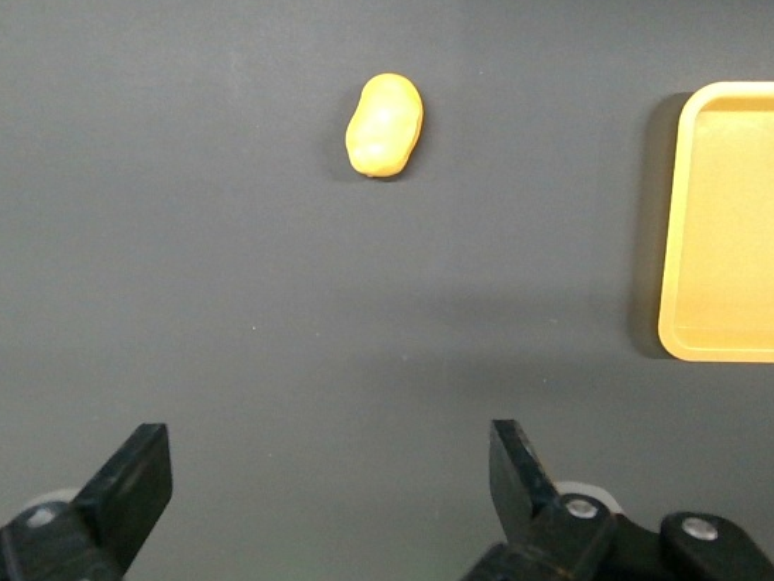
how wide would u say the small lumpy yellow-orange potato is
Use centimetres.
6
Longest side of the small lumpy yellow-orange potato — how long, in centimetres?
9
